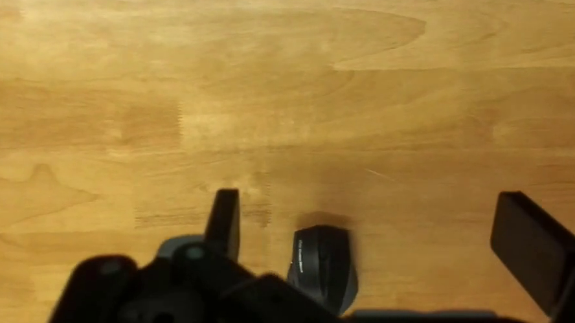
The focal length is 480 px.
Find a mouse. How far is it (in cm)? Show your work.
Position in the image: (321, 261)
Opposite edges: (290, 263), (357, 274)
Apparent size = √((357 - 290)² + (274 - 263)²) = 68 px
Physical size ≈ 6.9 cm
Depth = focal length × physical size / apparent size = 480 × 6.9 / 68 = 48.7 cm
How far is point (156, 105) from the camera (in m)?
0.444
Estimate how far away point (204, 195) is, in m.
0.467
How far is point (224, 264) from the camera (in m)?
0.111
